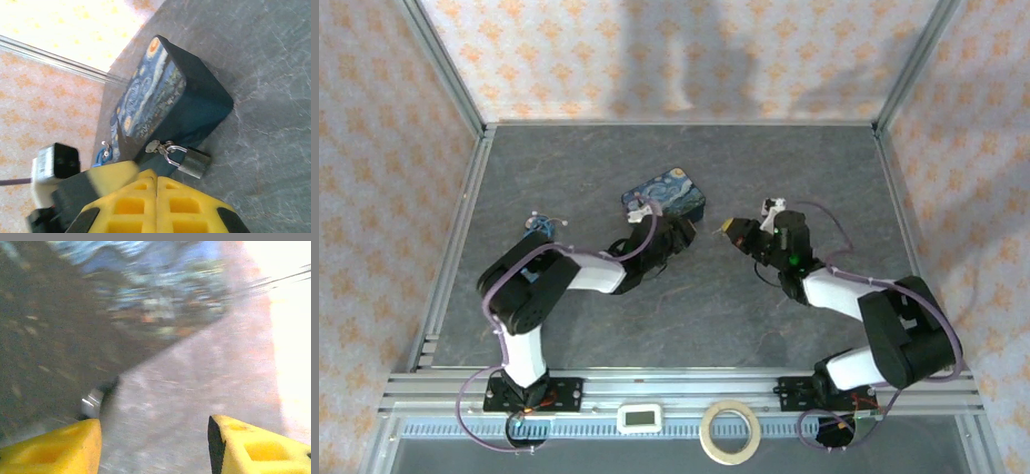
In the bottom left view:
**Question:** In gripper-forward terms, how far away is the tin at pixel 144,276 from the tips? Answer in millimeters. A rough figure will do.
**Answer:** 14 mm.

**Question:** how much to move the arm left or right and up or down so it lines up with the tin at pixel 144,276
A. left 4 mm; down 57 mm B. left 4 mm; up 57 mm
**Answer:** B

